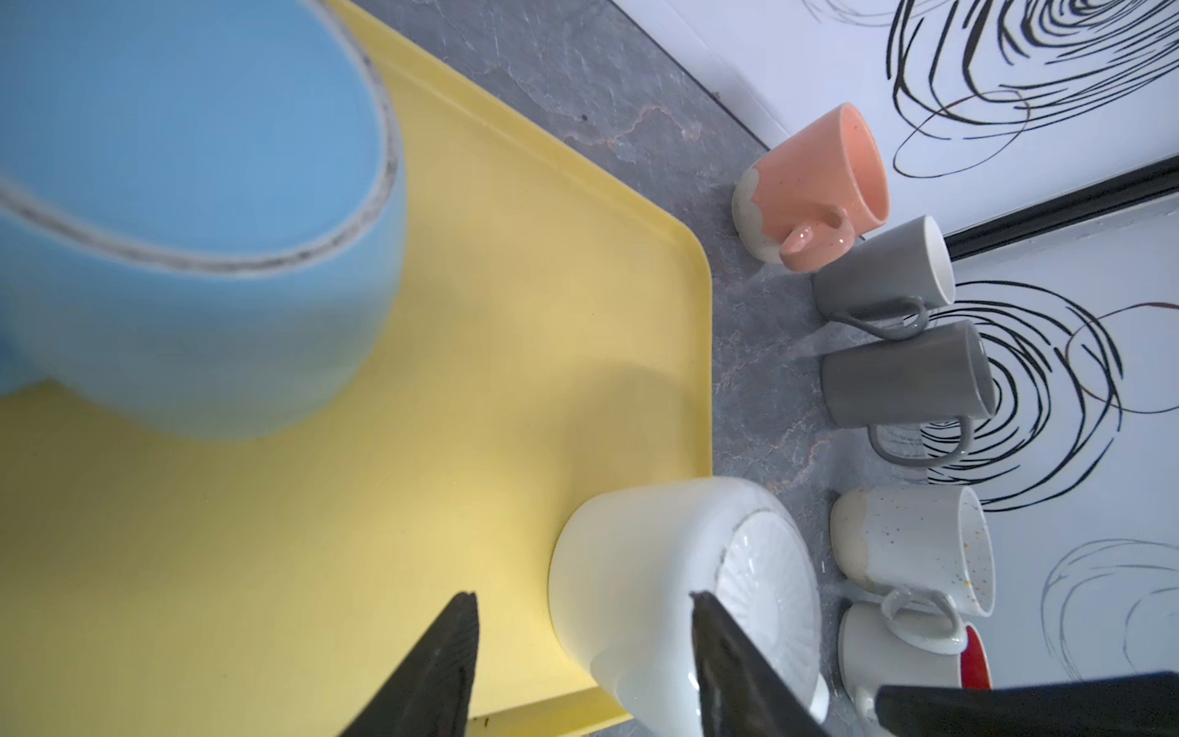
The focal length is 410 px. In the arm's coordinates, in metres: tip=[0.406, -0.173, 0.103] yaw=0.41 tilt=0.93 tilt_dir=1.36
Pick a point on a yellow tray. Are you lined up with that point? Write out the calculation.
Yellow tray: pixel (227, 581)
Spot straight below the gripper: (439, 560)
Error right in the image ≈ -0.065 m
Error up in the image ≈ 0.000 m
Image right, in the arm's axes = (cos(yaw), sin(yaw)) = (cos(0.41), sin(0.41)) = (0.917, 0.399)
Image up, in the arm's axes = (-sin(yaw), cos(yaw)) = (-0.399, 0.917)
Move = error right × image right + error up × image up = -0.065 × (0.917, 0.399) + 0.000 × (-0.399, 0.917) = (-0.060, -0.026) m
New position = tip + move = (0.406, -0.173) + (-0.060, -0.026) = (0.346, -0.199) m
Distance to move = √((-0.060)² + (-0.026)²) = 0.065 m
Lined up (within 0.02 m)? 0.065 ≥ 0.02, so no
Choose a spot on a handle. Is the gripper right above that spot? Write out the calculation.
Handle: pixel (947, 643)
Spot straight below the gripper: (439, 560)
Error right in the image ≈ 0.337 m
Error up in the image ≈ -0.076 m
Image right, in the arm's axes = (cos(yaw), sin(yaw)) = (cos(0.41), sin(0.41)) = (0.917, 0.399)
Image up, in the arm's axes = (-sin(yaw), cos(yaw)) = (-0.399, 0.917)
Move = error right × image right + error up × image up = 0.337 × (0.917, 0.399) + (-0.076) × (-0.399, 0.917) = (0.339, 0.065) m
New position = tip + move = (0.406, -0.173) + (0.339, 0.065) = (0.745, -0.108) m
Distance to move = √(0.339² + 0.065²) = 0.345 m
Lined up (within 0.02 m)? 0.345 ≥ 0.02, so no
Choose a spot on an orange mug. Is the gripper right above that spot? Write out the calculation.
Orange mug: pixel (812, 193)
Spot straight below the gripper: (439, 560)
Error right in the image ≈ 0.233 m
Error up in the image ≈ 0.222 m
Image right, in the arm's axes = (cos(yaw), sin(yaw)) = (cos(0.41), sin(0.41)) = (0.917, 0.399)
Image up, in the arm's axes = (-sin(yaw), cos(yaw)) = (-0.399, 0.917)
Move = error right × image right + error up × image up = 0.233 × (0.917, 0.399) + 0.222 × (-0.399, 0.917) = (0.125, 0.297) m
New position = tip + move = (0.406, -0.173) + (0.125, 0.297) = (0.531, 0.124) m
Distance to move = √(0.125² + 0.297²) = 0.322 m
Lined up (within 0.02 m)? 0.322 ≥ 0.02, so no
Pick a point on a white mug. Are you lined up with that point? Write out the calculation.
White mug: pixel (910, 535)
Spot straight below the gripper: (439, 560)
Error right in the image ≈ 0.345 m
Error up in the image ≈ -0.011 m, ignoring height (the point only appears above the landing spot because of the viewpoint)
Image right, in the arm's axes = (cos(yaw), sin(yaw)) = (cos(0.41), sin(0.41)) = (0.917, 0.399)
Image up, in the arm's axes = (-sin(yaw), cos(yaw)) = (-0.399, 0.917)
Move = error right × image right + error up × image up = 0.345 × (0.917, 0.399) + (-0.011) × (-0.399, 0.917) = (0.321, 0.128) m
New position = tip + move = (0.406, -0.173) + (0.321, 0.128) = (0.727, -0.045) m
Distance to move = √(0.321² + 0.128²) = 0.346 m
Lined up (within 0.02 m)? 0.346 ≥ 0.02, so no
